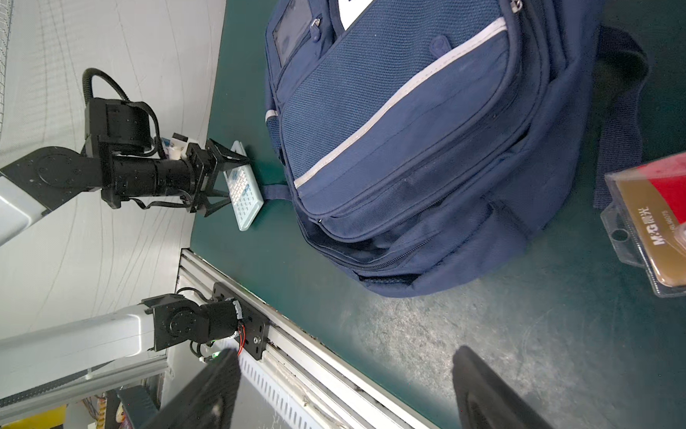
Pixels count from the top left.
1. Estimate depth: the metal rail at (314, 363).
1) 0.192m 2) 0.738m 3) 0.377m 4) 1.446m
3
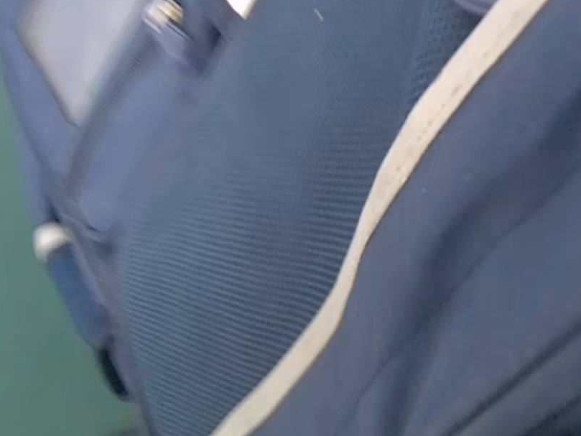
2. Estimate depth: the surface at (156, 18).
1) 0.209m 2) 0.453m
1
